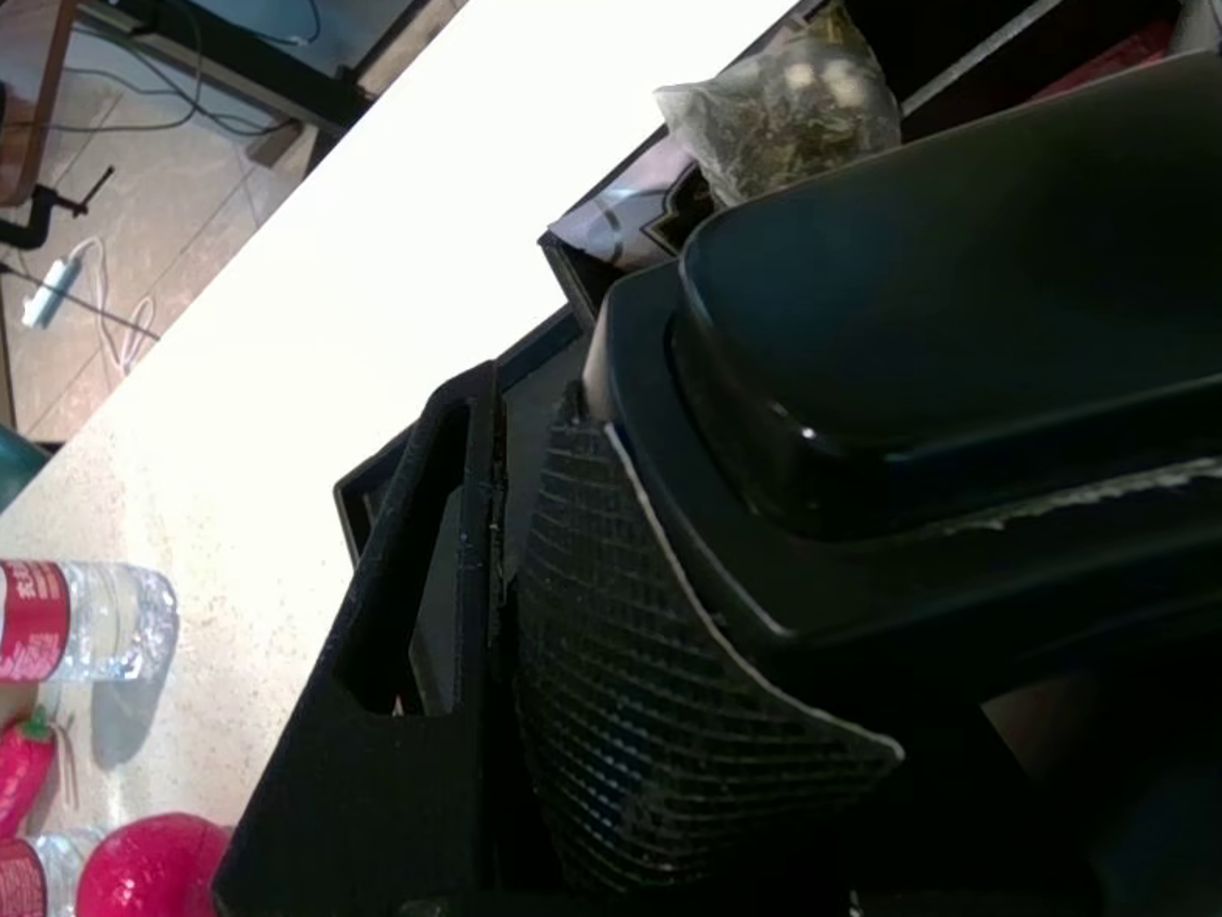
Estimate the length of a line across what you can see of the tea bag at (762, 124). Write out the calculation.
Real span ≈ 4.8 cm
Edges: (692, 155), (882, 72)
Span in pixels = sqrt((882 - 692)^2 + (155 - 72)^2) = 207 px
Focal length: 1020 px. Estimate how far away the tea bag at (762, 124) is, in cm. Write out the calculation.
Depth = focal length * real span / span in pixels = 1020 * 4.8 / 207 = 23.7 cm
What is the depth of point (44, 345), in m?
2.686
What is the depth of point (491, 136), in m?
0.467
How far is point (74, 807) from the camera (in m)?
0.608
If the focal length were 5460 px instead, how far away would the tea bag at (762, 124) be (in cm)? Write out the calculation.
Depth = focal length * real span / span in pixels = 5460 * 4.8 / 207 = 126.6 cm
